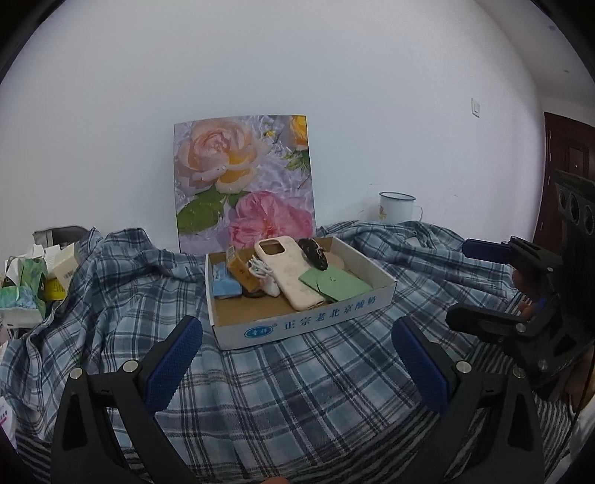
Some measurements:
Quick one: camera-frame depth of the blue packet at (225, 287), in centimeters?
30.2 cm.

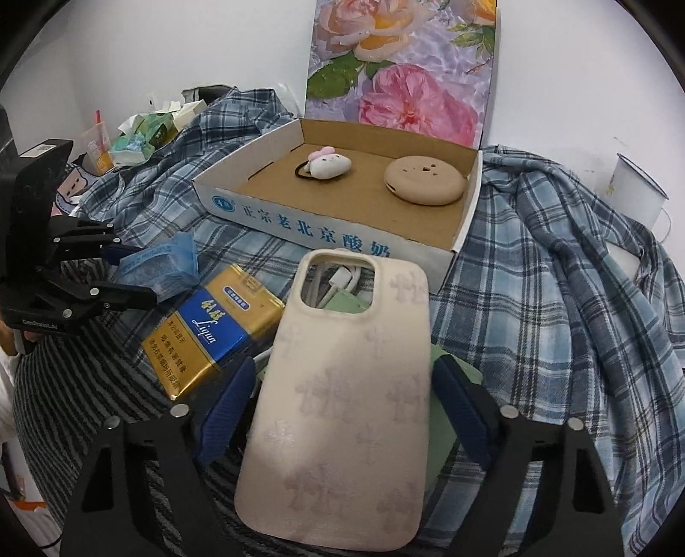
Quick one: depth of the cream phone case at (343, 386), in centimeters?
10.1 cm.

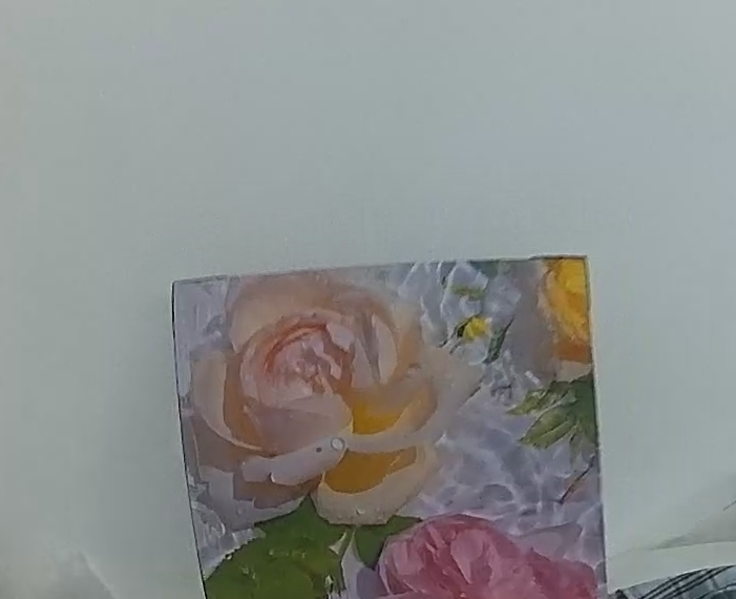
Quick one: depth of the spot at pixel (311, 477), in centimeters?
42.5 cm.

